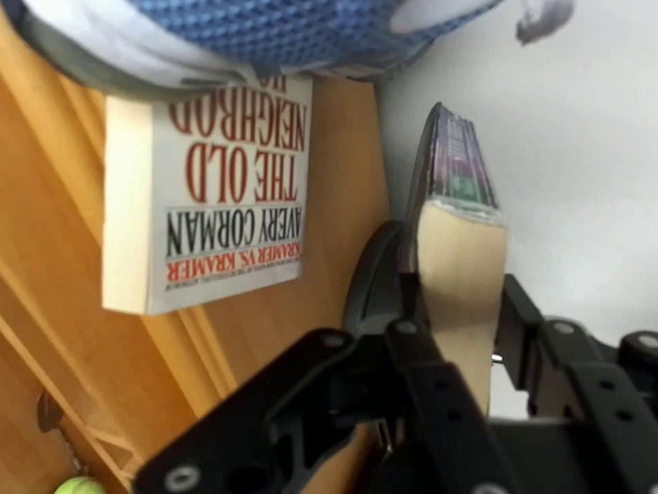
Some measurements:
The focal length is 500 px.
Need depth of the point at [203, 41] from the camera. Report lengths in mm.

approx. 114 millimeters

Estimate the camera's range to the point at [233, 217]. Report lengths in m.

approx. 0.201 meters

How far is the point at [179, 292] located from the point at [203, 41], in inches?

approx. 3.7 inches

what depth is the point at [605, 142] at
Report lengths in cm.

approx. 34.7 centimeters

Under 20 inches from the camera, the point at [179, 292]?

yes

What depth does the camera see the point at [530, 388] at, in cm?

approx. 13.3 centimeters

